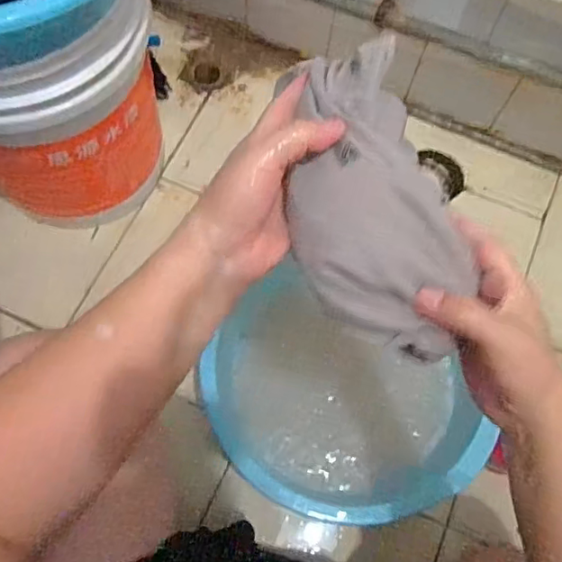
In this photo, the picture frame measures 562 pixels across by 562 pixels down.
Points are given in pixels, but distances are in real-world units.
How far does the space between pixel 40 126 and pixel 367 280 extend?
0.476m

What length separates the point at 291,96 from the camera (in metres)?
0.360

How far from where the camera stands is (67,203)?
80.7 centimetres

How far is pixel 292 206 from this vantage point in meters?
0.352

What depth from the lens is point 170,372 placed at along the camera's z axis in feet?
1.083

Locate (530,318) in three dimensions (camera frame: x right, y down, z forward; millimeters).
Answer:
(152, 23, 338)

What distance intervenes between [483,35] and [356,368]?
493mm

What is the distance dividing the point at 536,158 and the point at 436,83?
22.1 centimetres

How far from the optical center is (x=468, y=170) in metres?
0.944

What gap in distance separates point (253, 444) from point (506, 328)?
44.2cm

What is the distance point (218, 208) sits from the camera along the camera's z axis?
0.312m

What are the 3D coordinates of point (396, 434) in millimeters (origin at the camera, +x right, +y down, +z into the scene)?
(147, 194, 703)

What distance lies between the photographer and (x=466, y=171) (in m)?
0.943

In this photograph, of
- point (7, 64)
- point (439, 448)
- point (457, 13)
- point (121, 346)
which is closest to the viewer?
point (121, 346)

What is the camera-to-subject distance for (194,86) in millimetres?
965

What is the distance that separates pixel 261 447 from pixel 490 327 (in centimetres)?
44.0

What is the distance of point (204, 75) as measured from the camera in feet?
3.194

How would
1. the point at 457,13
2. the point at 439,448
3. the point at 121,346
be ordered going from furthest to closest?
the point at 457,13 > the point at 439,448 > the point at 121,346

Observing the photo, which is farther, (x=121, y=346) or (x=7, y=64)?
(x=7, y=64)

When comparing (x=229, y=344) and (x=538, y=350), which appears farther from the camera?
(x=229, y=344)

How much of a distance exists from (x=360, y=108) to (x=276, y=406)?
1.545 ft

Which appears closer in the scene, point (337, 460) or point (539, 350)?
point (539, 350)

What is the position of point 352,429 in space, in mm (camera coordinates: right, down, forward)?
(92, 190, 712)
